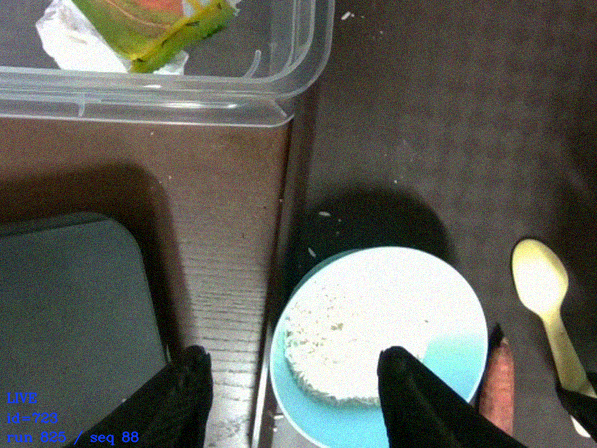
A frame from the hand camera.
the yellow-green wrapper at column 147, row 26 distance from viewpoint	17 cm.
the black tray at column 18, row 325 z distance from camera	23 cm.
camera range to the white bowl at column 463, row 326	23 cm.
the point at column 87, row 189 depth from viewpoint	23 cm.
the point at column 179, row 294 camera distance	24 cm.
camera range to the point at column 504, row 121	25 cm.
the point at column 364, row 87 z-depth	24 cm.
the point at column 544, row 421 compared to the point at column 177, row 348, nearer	The point at column 177, row 348.
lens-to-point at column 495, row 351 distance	27 cm.
